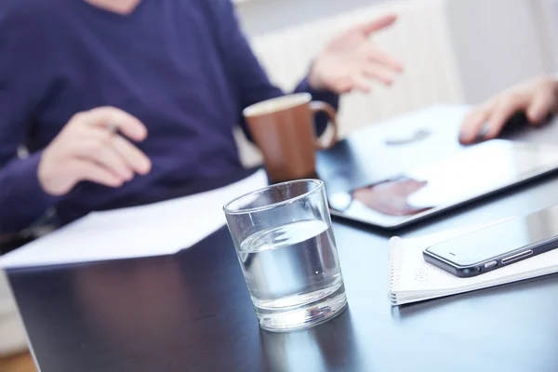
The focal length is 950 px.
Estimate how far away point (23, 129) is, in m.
1.238
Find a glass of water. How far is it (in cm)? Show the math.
Pixel: (288, 254)
Opposite edges: (270, 187), (307, 326)
Size in the image = √((307 − 270)² + (326 − 187)²) = 144 px
Real size ≈ 10.2 cm
Depth = focal length × real size / size in the image = 950 × 10.2 / 144 = 67.3 cm
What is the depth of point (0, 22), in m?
1.213
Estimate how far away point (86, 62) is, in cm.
123.3
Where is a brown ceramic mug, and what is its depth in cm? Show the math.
Pixel: (289, 134)
Opposite edges: (284, 96), (295, 179)
Size in the image = √((295 − 284)² + (179 − 96)²) = 84 px
Real size ≈ 8.7 cm
Depth = focal length × real size / size in the image = 950 × 8.7 / 84 = 98.4 cm
